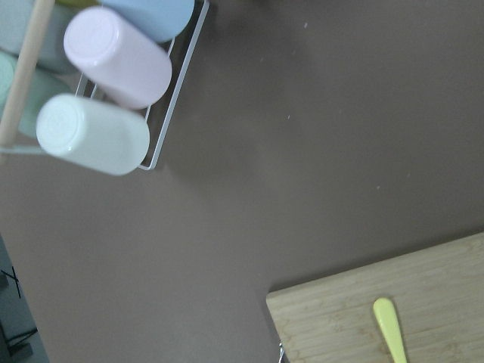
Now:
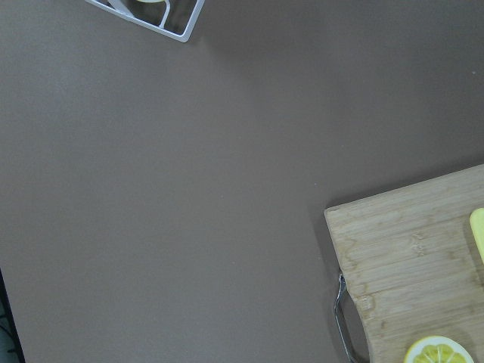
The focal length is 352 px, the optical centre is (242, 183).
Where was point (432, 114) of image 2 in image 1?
[346, 220]
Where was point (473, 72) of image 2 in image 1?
[378, 186]
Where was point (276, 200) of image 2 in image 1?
[231, 287]
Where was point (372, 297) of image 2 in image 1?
[303, 360]
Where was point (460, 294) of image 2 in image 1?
[370, 359]
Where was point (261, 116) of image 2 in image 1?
[215, 224]
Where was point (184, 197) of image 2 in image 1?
[164, 285]
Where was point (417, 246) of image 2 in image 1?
[335, 325]
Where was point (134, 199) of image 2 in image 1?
[129, 287]
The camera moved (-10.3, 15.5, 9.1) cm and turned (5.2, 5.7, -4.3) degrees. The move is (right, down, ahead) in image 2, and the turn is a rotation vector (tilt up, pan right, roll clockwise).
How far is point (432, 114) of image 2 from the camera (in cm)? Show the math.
Same point in image 1: (346, 220)
Lens distortion: small
With the camera's turn undone = (346, 220) rotated by (-5.2, -5.7, 4.3) degrees = (306, 258)
Shift in y = 258 − 114 = 144 px
Pixels from centre = 258 − 183 = 75 px
Depth = (focal length × move down − pixels from centre × move ahead) ÷ shift = (352 × 15.5 − 75 × 9.1) ÷ 144 = (5456 − 682.5) ÷ 144 = 4773.5 ÷ 144 = 33.1 cm
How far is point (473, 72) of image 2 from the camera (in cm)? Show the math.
Same point in image 1: (378, 186)
Lens distortion: small
With the camera's turn undone = (378, 186) rotated by (-5.2, -5.7, 4.3) degrees = (338, 226)
Shift in y = 226 − 72 = 154 px
Pixels from centre = 226 − 183 = 43 px
Depth = (focal length × move down − pixels from centre × move ahead) ÷ shift = (352 × 15.5 − 43 × 9.1) ÷ 154 = (5456 − 391.3) ÷ 154 = 5064.7 ÷ 154 = 32.9 cm
